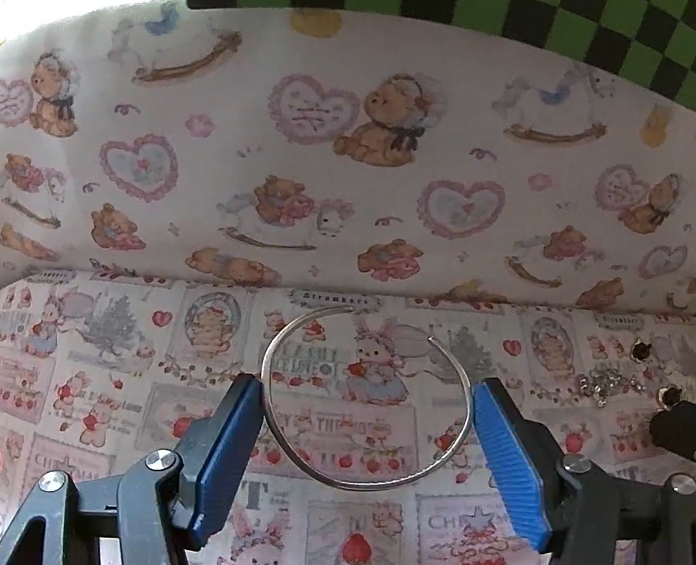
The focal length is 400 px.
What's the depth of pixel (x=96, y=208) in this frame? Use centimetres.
Depth: 15.5 cm.

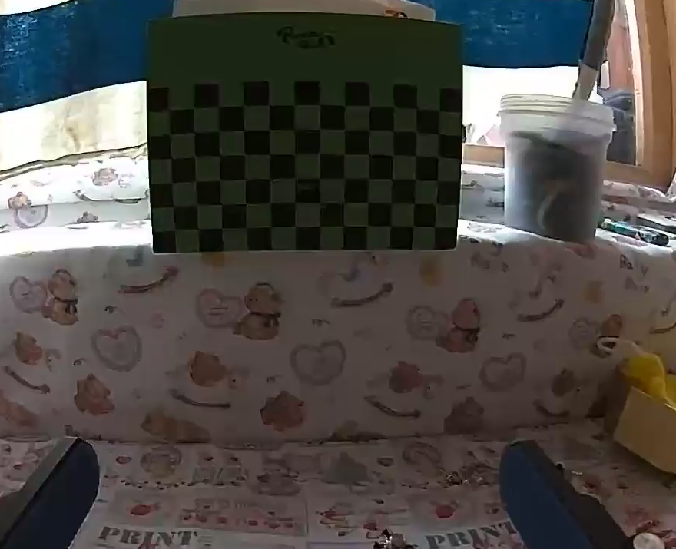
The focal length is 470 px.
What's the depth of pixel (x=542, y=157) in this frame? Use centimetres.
Depth: 31.4 cm.

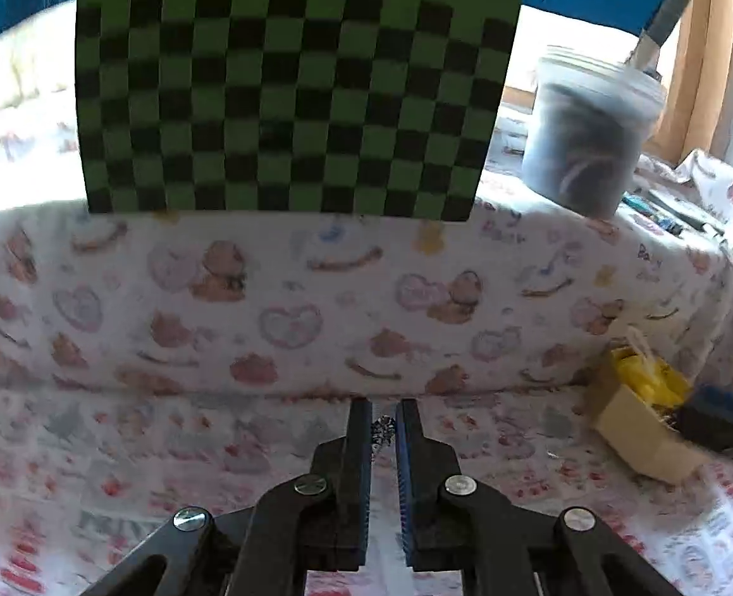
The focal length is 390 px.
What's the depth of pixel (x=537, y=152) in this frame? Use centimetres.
Depth: 22.9 cm.

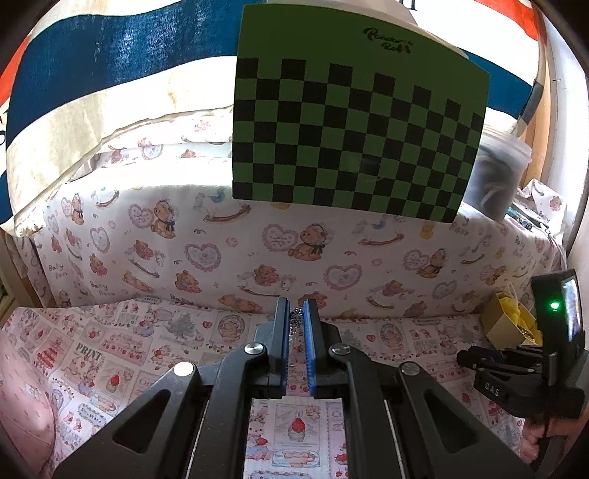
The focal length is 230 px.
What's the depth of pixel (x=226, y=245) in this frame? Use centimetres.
Depth: 19.0 cm.

